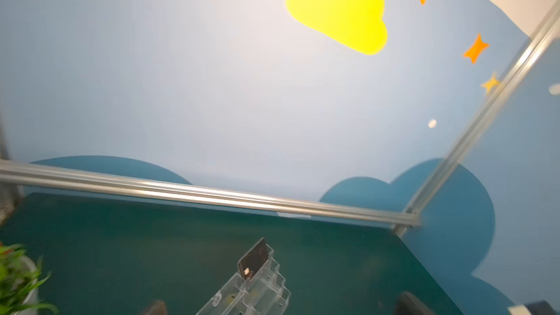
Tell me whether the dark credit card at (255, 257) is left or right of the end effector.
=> left
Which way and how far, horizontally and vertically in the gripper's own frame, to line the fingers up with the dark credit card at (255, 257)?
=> 1.6 inches left and 9.5 inches down
